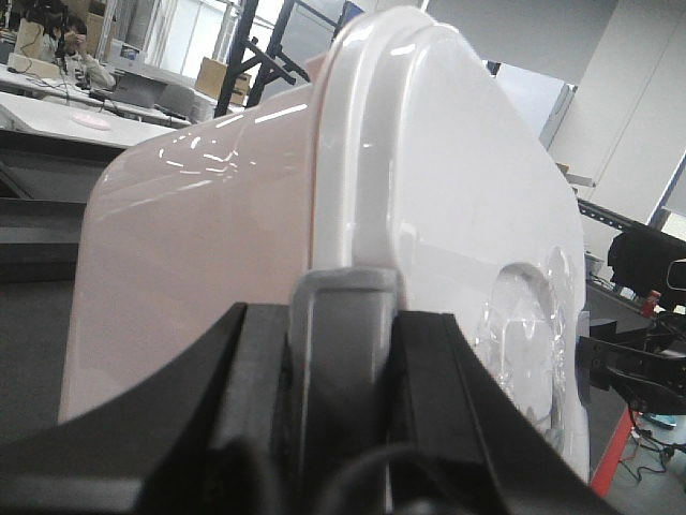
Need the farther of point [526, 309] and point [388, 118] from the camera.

point [526, 309]

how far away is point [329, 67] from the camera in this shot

14.5 cm

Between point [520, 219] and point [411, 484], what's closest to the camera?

point [411, 484]

